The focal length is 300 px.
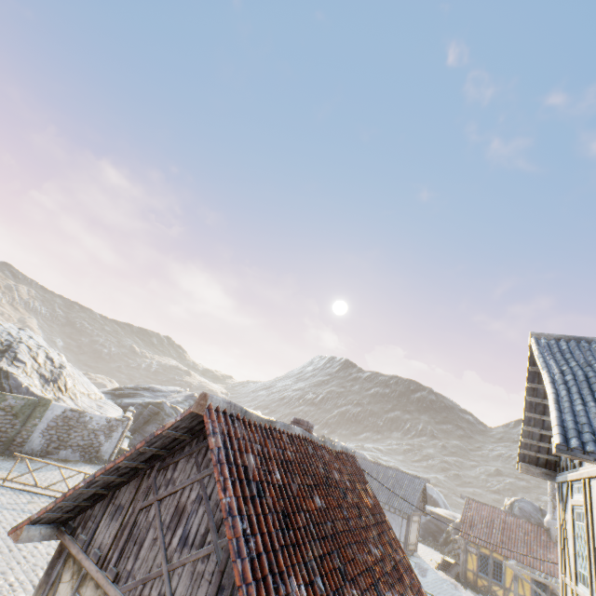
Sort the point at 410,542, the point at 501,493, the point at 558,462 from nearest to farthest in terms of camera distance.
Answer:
1. the point at 558,462
2. the point at 410,542
3. the point at 501,493

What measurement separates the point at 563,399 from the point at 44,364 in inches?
1325

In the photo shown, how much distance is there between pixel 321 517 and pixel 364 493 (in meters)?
3.92

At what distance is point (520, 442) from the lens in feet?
26.8

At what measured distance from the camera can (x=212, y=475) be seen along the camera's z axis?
473 cm

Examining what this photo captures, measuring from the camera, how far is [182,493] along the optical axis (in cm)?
480

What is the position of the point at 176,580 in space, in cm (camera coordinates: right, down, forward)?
(-170, 396, 417)

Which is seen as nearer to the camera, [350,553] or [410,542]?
[350,553]

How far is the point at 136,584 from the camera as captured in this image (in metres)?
4.36

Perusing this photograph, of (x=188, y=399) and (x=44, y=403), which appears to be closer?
(x=44, y=403)

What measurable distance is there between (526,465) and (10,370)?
1087 inches

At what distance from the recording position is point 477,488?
71.2 metres

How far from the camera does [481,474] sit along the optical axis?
7894 cm

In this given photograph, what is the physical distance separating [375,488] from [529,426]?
85.7ft

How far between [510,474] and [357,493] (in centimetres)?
9965

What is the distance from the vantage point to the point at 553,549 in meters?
21.8

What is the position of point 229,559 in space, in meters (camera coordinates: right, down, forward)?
(-0.92, 3.52, 4.01)

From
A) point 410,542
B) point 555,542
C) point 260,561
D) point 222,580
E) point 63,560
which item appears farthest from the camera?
point 410,542

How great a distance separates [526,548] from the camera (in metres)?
22.3

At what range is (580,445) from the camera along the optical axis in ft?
14.7

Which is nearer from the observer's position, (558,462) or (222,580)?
(222,580)

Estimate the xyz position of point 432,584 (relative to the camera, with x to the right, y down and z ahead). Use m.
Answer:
(9.14, 19.44, 20.23)

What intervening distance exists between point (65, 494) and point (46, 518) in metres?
0.75
